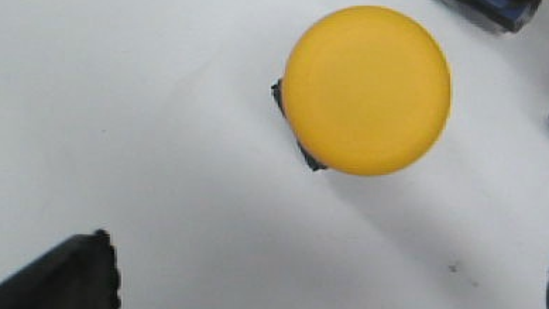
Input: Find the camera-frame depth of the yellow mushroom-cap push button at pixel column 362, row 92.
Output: About 15.2 cm from the camera.
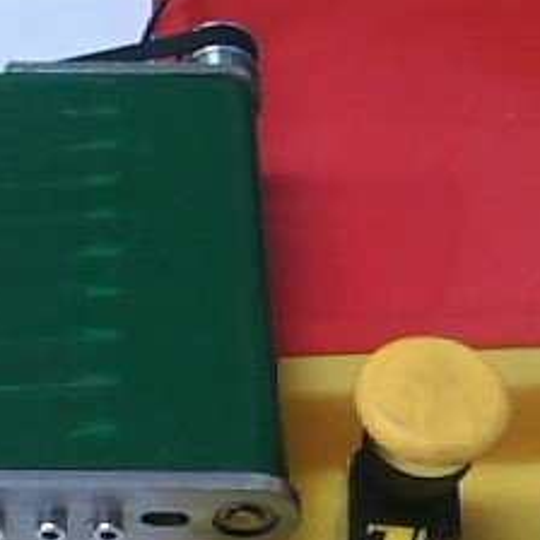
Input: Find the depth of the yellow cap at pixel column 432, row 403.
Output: About 28.6 cm from the camera.
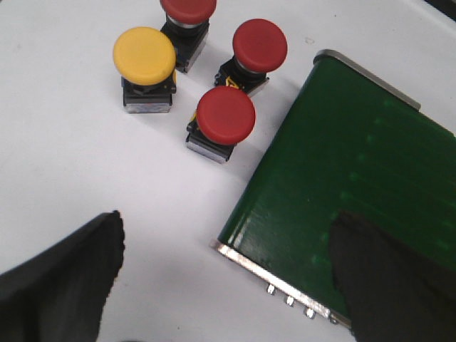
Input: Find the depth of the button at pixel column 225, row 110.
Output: About 22.2 cm from the camera.
